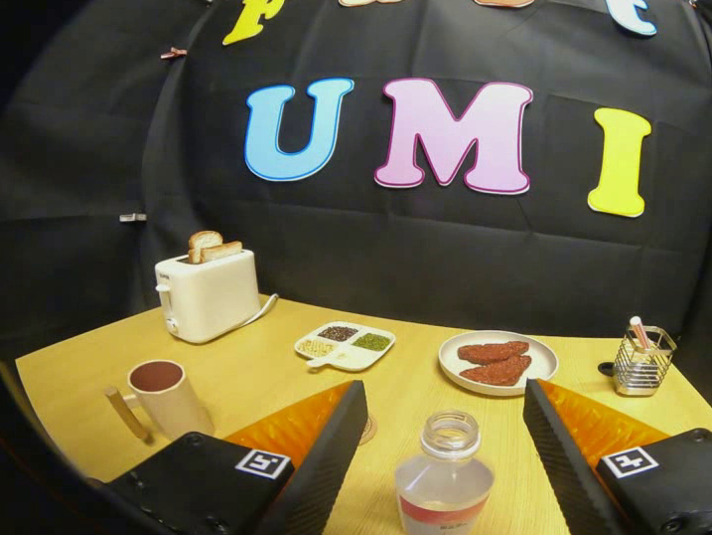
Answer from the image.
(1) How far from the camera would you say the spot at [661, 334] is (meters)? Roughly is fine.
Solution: 0.32 meters
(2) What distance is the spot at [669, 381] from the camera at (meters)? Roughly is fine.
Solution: 0.32 meters
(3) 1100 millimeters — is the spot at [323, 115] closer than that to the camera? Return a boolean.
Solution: true
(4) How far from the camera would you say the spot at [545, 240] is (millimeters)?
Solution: 592 millimeters
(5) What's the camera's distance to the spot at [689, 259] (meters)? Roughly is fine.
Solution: 0.46 meters
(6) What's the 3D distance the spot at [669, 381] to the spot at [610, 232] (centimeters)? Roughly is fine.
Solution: 39 centimeters
